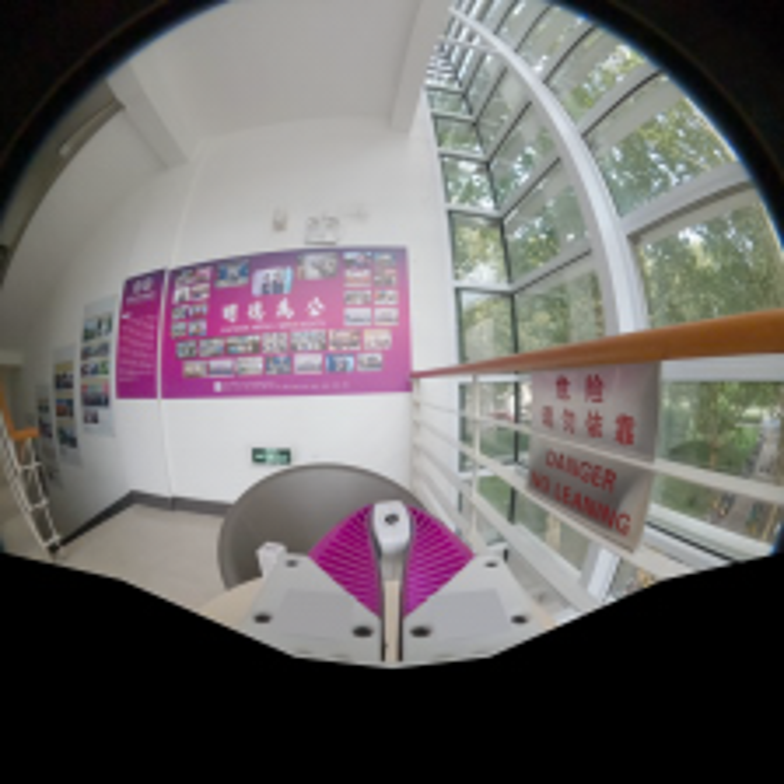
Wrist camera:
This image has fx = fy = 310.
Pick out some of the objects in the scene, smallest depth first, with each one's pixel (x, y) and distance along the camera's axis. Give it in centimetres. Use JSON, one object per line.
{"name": "gray round chair", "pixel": [292, 509], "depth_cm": 108.4}
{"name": "purple display board", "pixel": [264, 323], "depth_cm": 224.1}
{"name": "green exit sign", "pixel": [264, 456], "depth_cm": 229.9}

